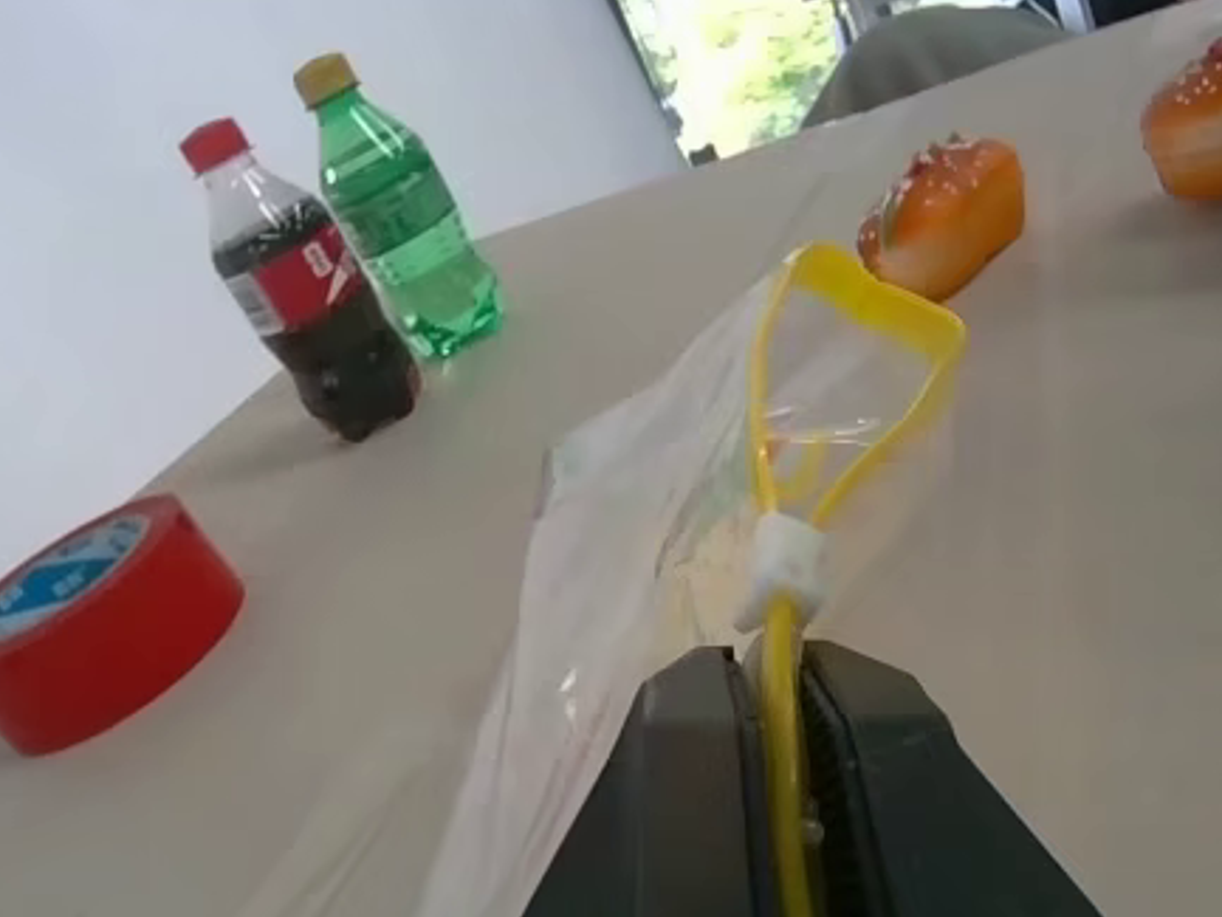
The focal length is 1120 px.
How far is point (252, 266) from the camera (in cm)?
50.2
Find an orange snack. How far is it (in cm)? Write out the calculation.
Pixel: (952, 213)
Edges: (907, 175), (989, 257)
Apparent size = sqrt((989 - 907)^2 + (257 - 175)^2) = 116 px
True size ≈ 4.1 cm
Depth = focal length * true size / apparent size = 1120 * 4.1 / 116 = 39.6 cm
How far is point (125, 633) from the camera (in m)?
0.415
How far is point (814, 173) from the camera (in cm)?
58.5
